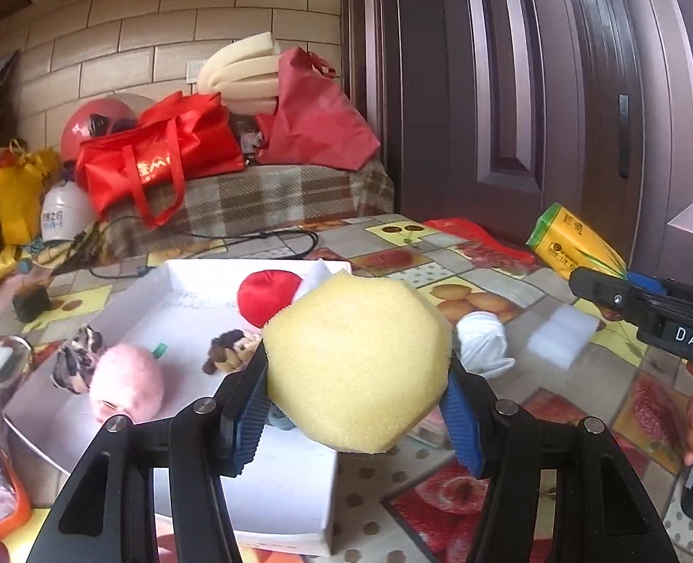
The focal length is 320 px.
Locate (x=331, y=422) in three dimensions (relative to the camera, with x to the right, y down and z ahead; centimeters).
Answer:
(-0.5, 4.1, 8.6)

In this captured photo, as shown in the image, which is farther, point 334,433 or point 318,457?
point 318,457

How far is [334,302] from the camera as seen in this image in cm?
10.7

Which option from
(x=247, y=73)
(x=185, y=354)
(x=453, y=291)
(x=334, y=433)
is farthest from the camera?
(x=247, y=73)

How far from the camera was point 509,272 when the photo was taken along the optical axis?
1.359 feet

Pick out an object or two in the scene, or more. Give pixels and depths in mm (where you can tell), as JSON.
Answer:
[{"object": "shallow white rectangular tray", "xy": [286, 494], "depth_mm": 148}, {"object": "white foam block", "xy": [563, 336], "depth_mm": 246}, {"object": "white rolled sock", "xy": [481, 341]}, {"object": "red round cushion", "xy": [266, 295], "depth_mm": 284}, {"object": "pink fluffy plush", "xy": [125, 387], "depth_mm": 165}, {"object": "fruit-patterned tablecloth", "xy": [409, 515], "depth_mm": 135}]

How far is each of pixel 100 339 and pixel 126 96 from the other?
2.668 feet

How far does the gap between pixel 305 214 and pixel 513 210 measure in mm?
530

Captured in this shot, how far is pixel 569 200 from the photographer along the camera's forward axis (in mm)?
546

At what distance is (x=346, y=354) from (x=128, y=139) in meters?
0.737

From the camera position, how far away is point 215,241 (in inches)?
22.96

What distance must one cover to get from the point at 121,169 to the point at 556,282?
83.4 cm

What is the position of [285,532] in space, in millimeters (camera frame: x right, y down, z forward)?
(-32, 132, 125)

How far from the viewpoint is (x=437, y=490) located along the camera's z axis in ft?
0.486

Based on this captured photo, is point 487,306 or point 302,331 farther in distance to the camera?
point 487,306

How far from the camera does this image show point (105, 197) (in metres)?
0.522

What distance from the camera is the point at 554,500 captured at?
0.395ft

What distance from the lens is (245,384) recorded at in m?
0.085
